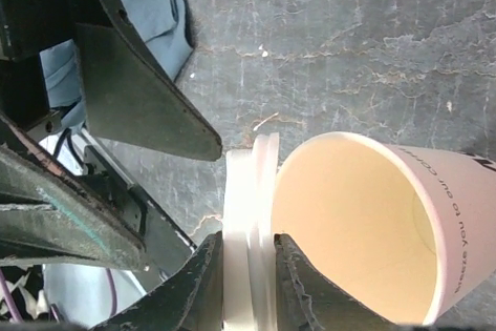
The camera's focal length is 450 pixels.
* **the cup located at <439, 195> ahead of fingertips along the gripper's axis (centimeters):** 1.9
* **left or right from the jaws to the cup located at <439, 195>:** right
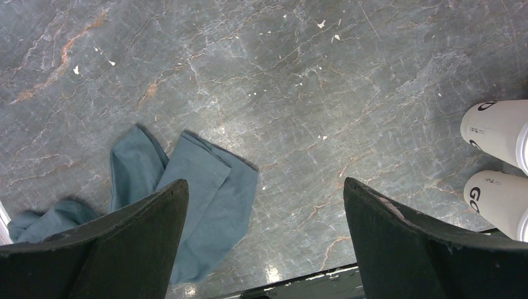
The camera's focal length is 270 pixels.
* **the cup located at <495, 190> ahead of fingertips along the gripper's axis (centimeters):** 9.3
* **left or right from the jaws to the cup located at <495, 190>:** right
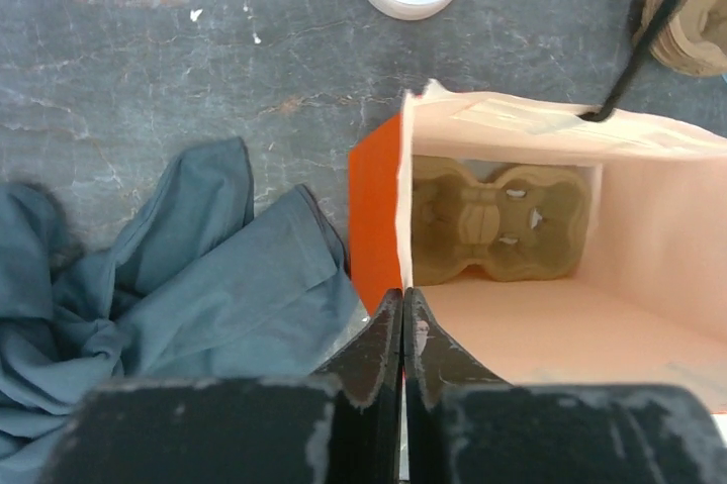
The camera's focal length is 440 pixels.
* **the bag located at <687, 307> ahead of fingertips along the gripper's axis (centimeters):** 6.1
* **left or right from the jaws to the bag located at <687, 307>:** right
